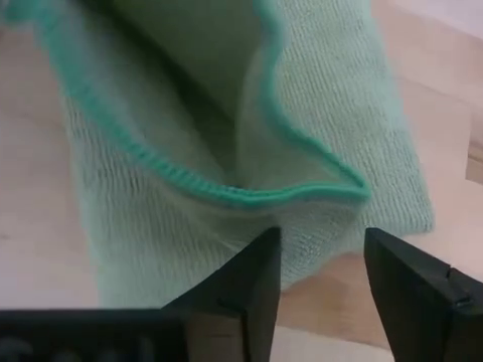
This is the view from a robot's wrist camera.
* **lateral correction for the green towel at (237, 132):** left
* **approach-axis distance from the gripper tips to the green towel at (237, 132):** 30 mm
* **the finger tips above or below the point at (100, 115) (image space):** below
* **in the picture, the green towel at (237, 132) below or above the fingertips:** above
